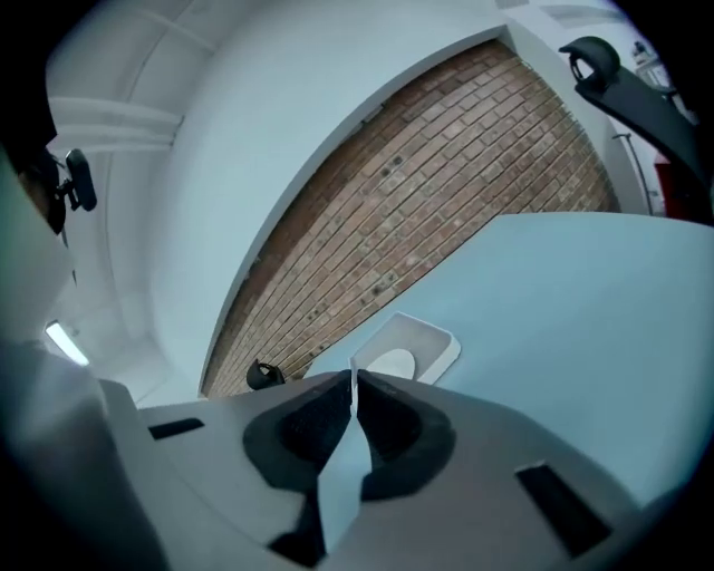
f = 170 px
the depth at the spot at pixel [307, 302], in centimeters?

approximately 92.3 cm

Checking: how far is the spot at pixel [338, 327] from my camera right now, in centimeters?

approximately 92.1 cm

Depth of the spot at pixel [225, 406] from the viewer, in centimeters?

approximately 4.8 cm

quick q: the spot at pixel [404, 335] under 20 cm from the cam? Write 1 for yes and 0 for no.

0

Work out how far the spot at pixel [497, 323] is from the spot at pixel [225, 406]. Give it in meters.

approximately 0.346 m

